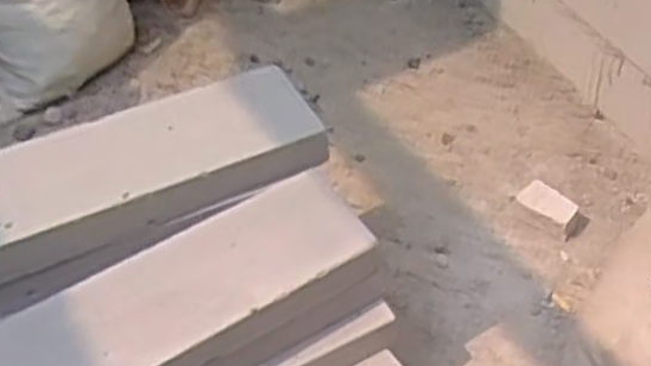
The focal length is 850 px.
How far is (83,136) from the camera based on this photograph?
4.529ft

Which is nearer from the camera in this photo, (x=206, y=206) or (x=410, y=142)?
(x=206, y=206)

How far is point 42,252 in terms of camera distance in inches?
52.73

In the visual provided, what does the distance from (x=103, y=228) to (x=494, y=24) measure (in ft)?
3.99

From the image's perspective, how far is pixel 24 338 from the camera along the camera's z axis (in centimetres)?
126.5

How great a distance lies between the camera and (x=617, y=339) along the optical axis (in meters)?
1.42

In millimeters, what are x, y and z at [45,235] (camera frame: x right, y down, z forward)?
(-391, 82, 1332)

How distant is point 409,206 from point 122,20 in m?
0.83

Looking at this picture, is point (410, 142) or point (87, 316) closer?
point (87, 316)

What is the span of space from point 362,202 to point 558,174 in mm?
443

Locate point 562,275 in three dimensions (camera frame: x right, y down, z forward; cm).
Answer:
(48.3, 18.5, 167.8)

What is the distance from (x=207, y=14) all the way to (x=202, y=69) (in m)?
0.20

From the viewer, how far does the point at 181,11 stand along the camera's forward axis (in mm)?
2334

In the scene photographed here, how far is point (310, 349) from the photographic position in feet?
4.46

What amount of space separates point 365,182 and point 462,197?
0.709 ft

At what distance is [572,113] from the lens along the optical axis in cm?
195.7

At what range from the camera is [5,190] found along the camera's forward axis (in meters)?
1.34

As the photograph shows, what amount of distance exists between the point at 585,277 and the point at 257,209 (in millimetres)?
725

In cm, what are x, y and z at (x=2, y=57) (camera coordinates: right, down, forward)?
(-70.9, -27.4, 217.0)

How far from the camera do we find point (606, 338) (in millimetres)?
1436
